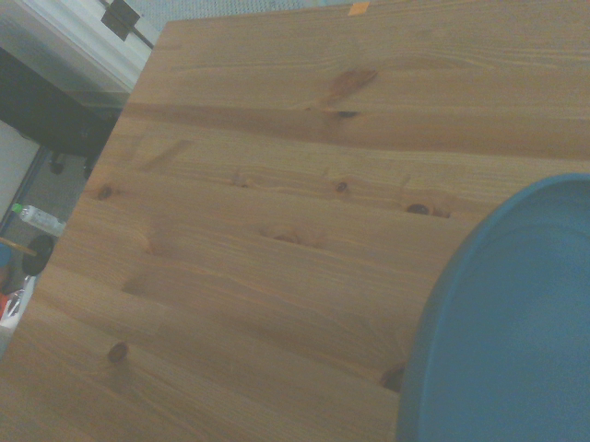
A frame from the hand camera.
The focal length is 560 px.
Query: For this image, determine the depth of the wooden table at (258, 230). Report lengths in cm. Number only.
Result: 53.9
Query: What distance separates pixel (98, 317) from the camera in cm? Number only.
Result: 61.2
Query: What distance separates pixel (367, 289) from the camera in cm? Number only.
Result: 44.9
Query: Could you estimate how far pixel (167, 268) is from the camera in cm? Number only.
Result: 58.6
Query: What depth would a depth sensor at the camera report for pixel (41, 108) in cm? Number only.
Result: 209.5
